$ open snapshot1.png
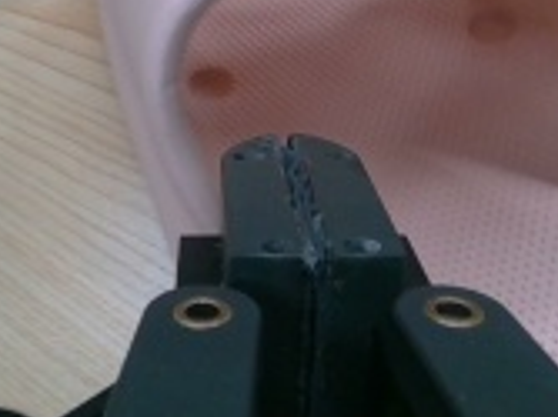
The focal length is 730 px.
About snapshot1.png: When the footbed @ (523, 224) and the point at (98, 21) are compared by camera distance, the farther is the point at (98, 21).
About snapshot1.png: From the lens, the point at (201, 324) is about 0.071 metres away.
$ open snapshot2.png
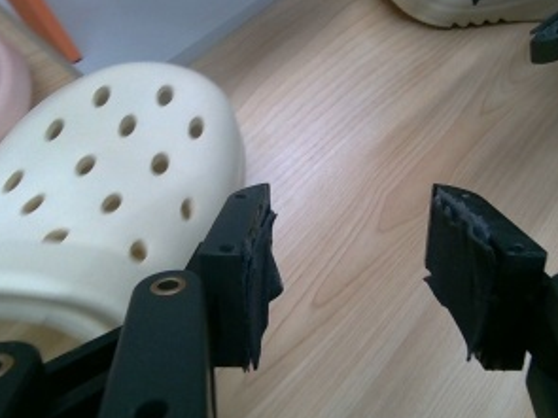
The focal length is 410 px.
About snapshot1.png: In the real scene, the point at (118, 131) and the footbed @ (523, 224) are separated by 0.100 metres, point to point.
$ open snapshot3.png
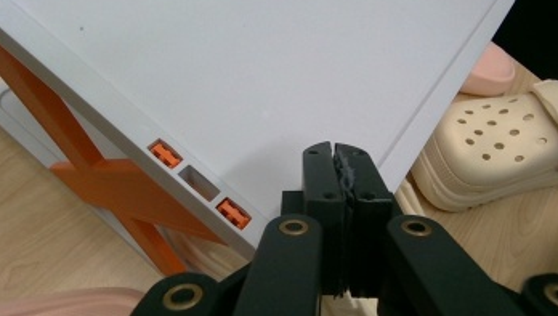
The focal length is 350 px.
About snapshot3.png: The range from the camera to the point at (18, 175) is 0.255 metres.
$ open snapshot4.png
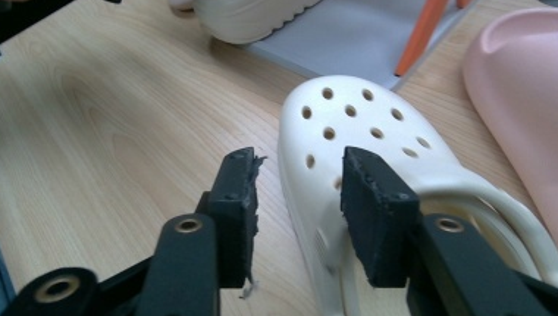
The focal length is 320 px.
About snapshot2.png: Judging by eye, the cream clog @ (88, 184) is 0.153 metres from the camera.
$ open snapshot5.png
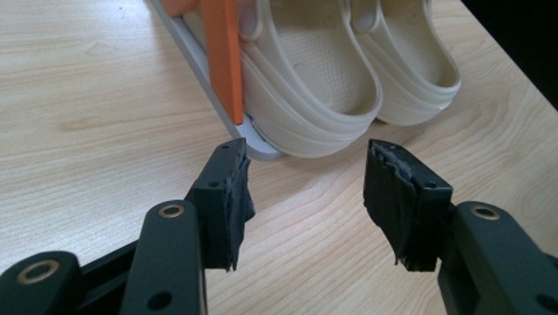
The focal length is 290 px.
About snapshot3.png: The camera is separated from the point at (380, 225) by 0.078 metres.
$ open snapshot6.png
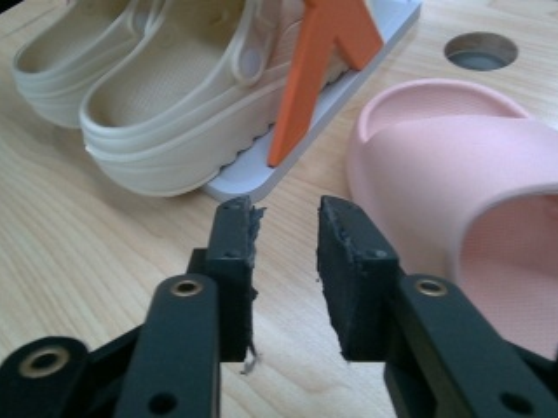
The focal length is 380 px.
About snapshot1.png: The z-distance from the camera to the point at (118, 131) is 0.185 metres.
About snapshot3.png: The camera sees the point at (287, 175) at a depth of 0.113 metres.
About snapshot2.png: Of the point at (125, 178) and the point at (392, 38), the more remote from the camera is the point at (392, 38).
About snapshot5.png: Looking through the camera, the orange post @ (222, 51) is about 0.187 metres away.
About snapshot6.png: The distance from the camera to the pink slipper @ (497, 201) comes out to 0.126 metres.
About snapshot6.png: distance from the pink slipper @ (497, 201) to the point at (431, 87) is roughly 0.116 metres
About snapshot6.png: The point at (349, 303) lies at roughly 0.082 metres from the camera.
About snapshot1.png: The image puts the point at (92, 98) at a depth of 0.191 metres.
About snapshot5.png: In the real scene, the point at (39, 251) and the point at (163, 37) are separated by 0.172 metres, point to point.
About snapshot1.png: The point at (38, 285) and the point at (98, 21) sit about 0.081 metres from each other.
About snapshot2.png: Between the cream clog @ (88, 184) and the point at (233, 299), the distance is 0.100 metres.
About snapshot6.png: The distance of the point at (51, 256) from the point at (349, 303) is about 0.226 metres.
